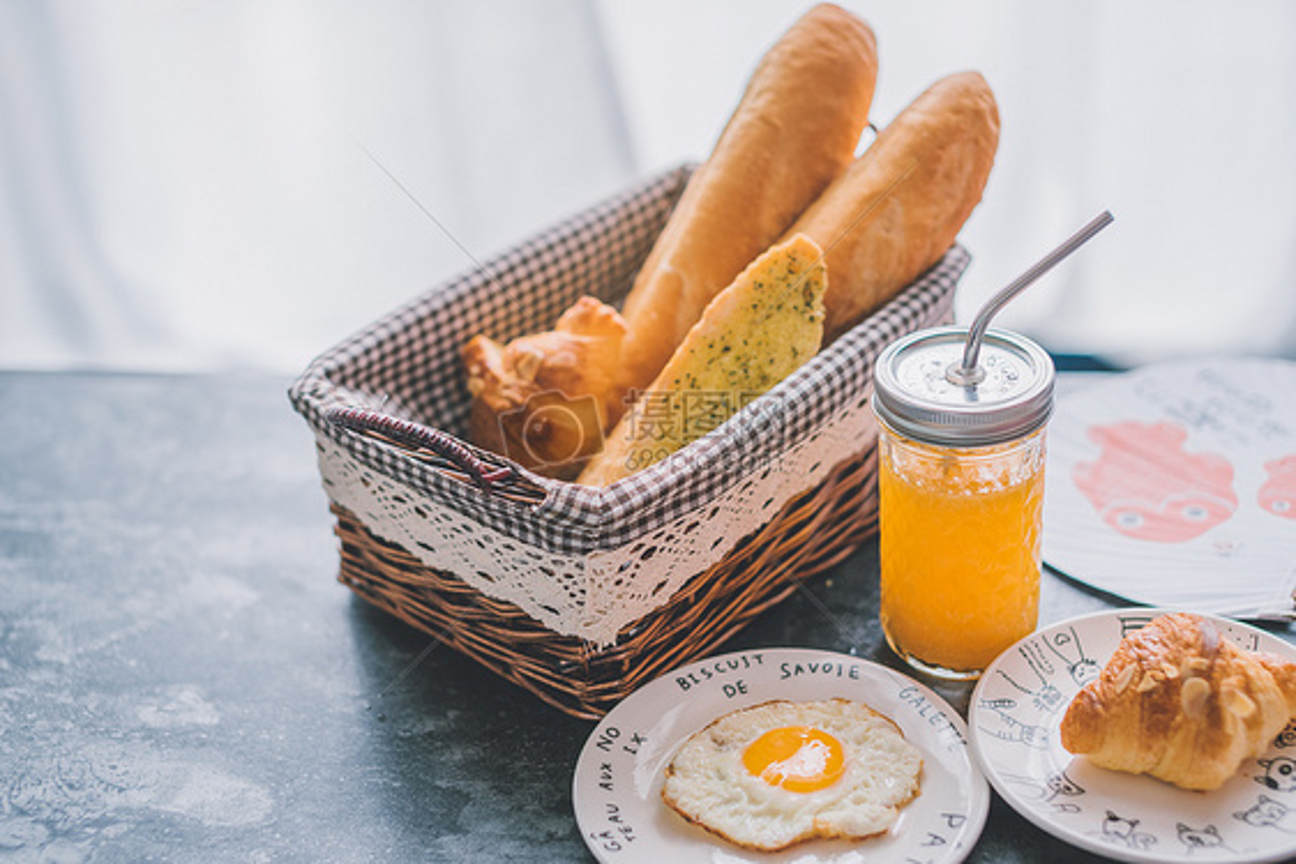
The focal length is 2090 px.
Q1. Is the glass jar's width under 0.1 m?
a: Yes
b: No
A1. a

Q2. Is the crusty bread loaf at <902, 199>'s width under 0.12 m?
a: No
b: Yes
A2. b

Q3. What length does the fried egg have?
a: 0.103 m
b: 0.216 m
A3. a

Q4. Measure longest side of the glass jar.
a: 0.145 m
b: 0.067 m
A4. a

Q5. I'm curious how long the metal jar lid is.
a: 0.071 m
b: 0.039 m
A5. a

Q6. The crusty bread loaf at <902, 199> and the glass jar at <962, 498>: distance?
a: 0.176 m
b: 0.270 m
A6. a

